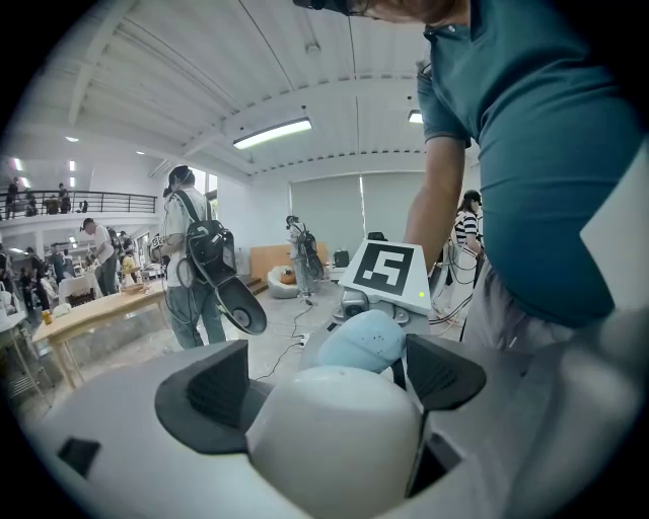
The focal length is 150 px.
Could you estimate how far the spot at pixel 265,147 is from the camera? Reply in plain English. The scene depth at the spot at pixel 265,147 is 7.7 feet.
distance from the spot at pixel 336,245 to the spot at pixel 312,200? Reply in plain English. Between the spot at pixel 336,245 and the spot at pixel 312,200, the distance is 4.0 feet.
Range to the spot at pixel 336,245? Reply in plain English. Looking through the camera, the spot at pixel 336,245 is about 11.7 feet away.
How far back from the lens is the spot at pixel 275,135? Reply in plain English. The spot at pixel 275,135 appears at a camera distance of 5.4 feet.
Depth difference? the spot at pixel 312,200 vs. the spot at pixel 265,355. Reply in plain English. In this image, the spot at pixel 312,200 is behind the spot at pixel 265,355 by roughly 7.0 feet.
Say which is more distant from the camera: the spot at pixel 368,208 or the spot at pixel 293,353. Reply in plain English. Between the spot at pixel 368,208 and the spot at pixel 293,353, the object deeper in the scene is the spot at pixel 368,208.
